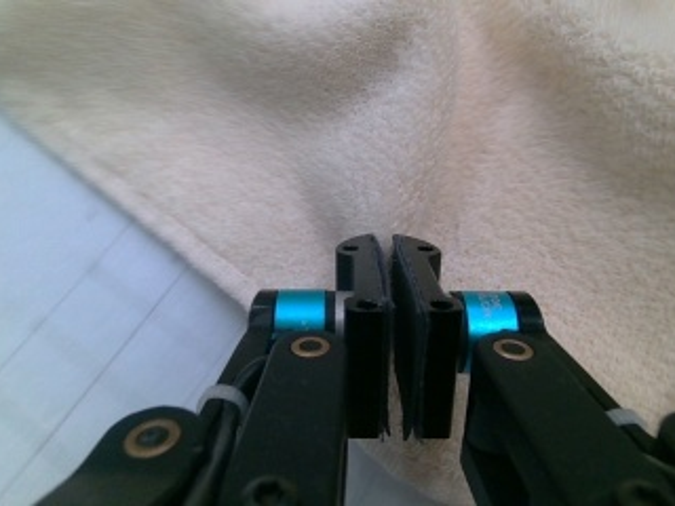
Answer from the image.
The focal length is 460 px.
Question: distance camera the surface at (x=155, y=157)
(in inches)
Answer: about 5.2 inches

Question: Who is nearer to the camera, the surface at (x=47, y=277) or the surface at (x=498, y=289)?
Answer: the surface at (x=498, y=289)

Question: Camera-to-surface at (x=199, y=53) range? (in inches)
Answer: about 5.7 inches

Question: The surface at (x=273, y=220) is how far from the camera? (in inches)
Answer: about 4.7 inches

